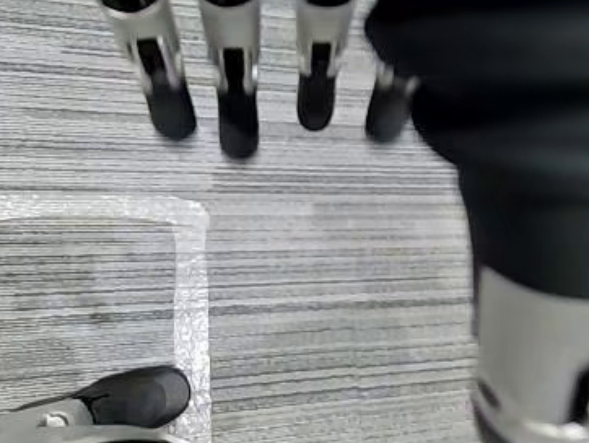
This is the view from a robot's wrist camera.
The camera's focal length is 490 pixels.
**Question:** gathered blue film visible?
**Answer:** No

**Question:** Say the depth of the taped rectangle @ (x=43, y=298). I need it in mm. No need to be exact. Don't guess: give 'can't see it' if it isn't shown.
**Answer:** ~531 mm

